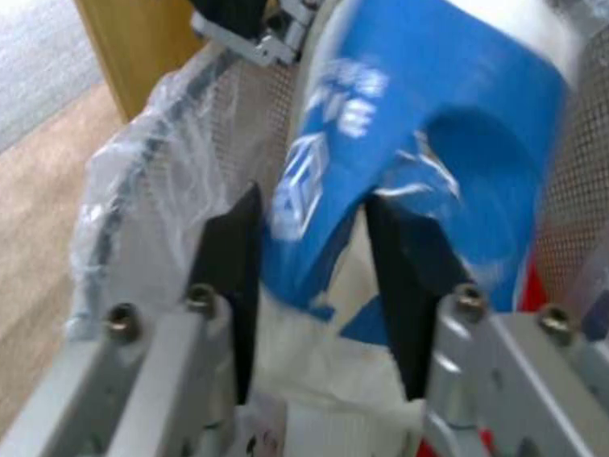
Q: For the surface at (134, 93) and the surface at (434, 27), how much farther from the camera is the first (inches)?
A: 14.3 inches.
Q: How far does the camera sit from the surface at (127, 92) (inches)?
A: 18.7 inches.
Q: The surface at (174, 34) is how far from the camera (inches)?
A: 20.0 inches.
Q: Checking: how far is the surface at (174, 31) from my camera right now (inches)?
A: 20.0 inches.
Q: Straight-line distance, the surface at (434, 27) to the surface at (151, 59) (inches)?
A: 18.0 inches.
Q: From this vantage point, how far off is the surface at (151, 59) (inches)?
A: 19.4 inches.
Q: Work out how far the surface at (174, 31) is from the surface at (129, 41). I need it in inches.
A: 2.6 inches.
